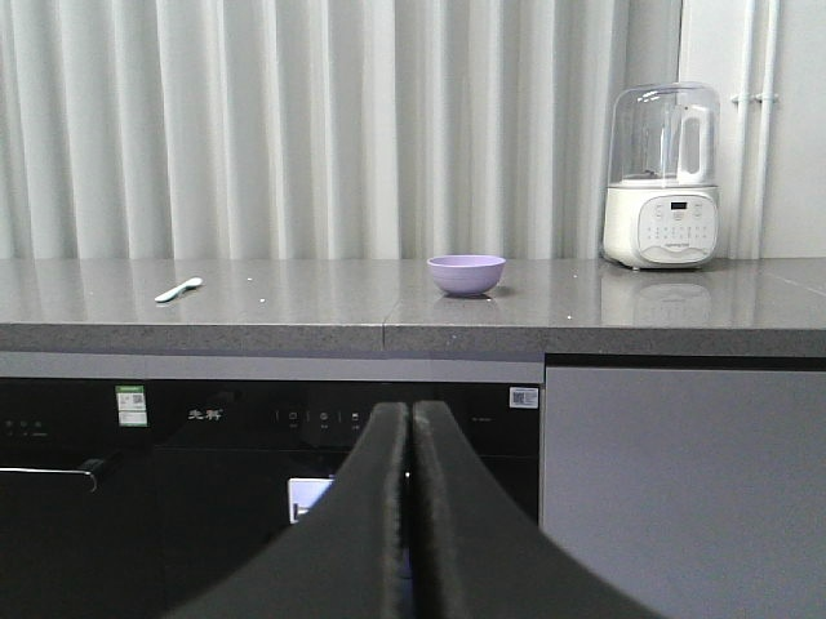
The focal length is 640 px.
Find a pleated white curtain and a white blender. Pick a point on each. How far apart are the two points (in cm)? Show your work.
Pleated white curtain: at (324, 129), depth ≈ 148.9 cm
White blender: at (661, 176), depth ≈ 129.0 cm
Difference across the image ≈ 71.9 cm
Depth difference = 148.9 − 129.0 = 19.9 cm
Straight-line distance = √(difference across the image² + depth difference²) = √(71.9² + 19.9²) = 74.6 cm
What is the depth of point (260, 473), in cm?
96.9
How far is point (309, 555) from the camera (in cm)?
6.9
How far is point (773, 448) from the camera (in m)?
0.879
